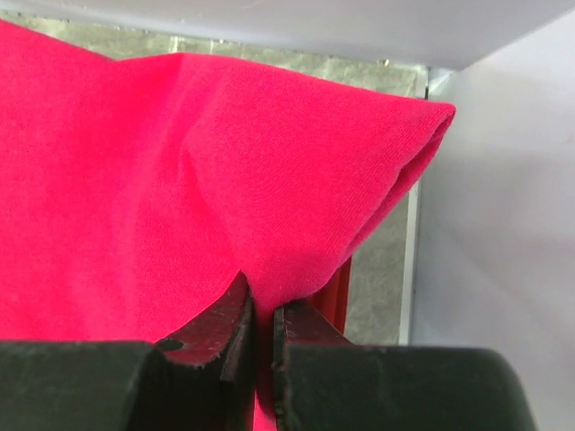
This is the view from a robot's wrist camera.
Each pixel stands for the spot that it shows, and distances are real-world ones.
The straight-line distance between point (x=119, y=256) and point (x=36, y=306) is 6 cm.
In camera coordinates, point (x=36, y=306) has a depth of 21 cm.
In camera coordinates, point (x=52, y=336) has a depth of 21 cm.
